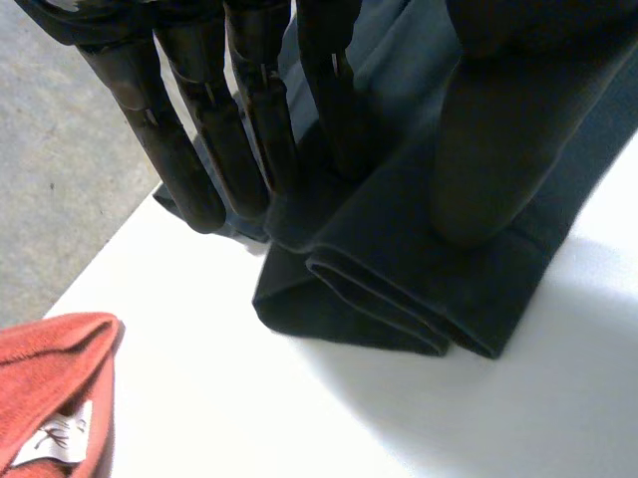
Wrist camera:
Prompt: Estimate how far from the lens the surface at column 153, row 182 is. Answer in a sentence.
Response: The distance between the lens and the surface at column 153, row 182 is 23.0 inches.

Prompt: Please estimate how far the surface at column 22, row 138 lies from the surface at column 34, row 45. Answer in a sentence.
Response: Measured in 3D, the distance from the surface at column 22, row 138 to the surface at column 34, row 45 is 4.6 inches.

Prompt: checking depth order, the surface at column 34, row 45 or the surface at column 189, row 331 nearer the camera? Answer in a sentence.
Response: Between the surface at column 34, row 45 and the surface at column 189, row 331, the one closer to the camera is the surface at column 189, row 331.

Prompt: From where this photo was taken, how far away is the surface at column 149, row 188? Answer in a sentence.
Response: In camera coordinates, the surface at column 149, row 188 has a depth of 23.0 inches.

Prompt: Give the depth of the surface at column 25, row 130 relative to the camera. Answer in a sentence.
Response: The z-distance from the camera to the surface at column 25, row 130 is 19.4 inches.

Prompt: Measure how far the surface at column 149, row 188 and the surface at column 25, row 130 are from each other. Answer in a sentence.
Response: Measured in 3D, the distance from the surface at column 149, row 188 to the surface at column 25, row 130 is 6.4 inches.

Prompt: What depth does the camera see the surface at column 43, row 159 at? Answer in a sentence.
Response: In this image, the depth of the surface at column 43, row 159 is roughly 20.0 inches.

